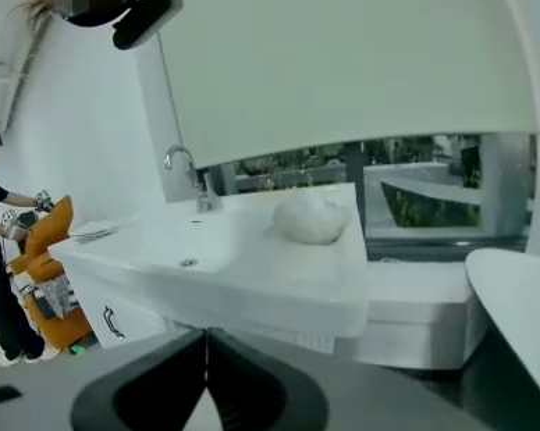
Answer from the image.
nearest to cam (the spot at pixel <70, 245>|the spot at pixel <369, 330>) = spot at pixel <70, 245>
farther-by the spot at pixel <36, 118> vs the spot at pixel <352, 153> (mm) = 389
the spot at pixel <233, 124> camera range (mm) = 861
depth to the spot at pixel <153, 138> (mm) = 831
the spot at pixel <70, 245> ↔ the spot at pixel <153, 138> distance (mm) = 591
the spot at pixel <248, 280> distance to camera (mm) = 250
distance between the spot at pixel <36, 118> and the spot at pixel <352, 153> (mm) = 2724
